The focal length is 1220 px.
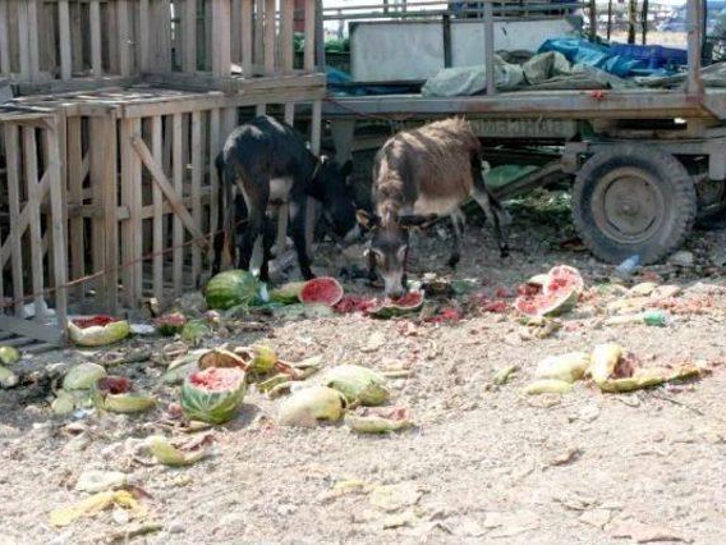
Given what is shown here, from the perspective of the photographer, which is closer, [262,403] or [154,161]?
[262,403]

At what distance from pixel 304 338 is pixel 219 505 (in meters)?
3.30

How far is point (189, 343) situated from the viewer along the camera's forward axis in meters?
9.57

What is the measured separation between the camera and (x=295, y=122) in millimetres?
14074

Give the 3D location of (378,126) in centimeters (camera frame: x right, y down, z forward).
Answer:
(18, -168, 1403)

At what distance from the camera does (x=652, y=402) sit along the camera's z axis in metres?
7.48

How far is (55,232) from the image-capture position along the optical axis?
9.45 meters

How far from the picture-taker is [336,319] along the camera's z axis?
1013cm

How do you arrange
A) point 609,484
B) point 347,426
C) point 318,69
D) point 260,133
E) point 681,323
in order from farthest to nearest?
point 318,69 → point 260,133 → point 681,323 → point 347,426 → point 609,484

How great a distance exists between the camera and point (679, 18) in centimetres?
2272

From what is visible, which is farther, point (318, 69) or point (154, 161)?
point (318, 69)

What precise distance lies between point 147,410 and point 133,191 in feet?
10.4

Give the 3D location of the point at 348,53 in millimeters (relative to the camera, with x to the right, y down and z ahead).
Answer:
(-182, -2710, 15140)

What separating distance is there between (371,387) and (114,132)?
12.6 feet

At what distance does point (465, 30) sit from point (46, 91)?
4.54 m

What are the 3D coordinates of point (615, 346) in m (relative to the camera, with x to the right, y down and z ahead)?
(1.69, 0.49, 8.20)

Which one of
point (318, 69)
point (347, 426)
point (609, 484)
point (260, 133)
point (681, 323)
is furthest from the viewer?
point (318, 69)

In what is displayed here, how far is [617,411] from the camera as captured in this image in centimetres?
734

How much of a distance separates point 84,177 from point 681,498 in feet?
21.9

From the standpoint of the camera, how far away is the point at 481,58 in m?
13.2

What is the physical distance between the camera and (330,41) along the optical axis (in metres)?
16.6

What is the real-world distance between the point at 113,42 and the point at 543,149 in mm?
5033

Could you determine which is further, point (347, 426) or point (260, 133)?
point (260, 133)
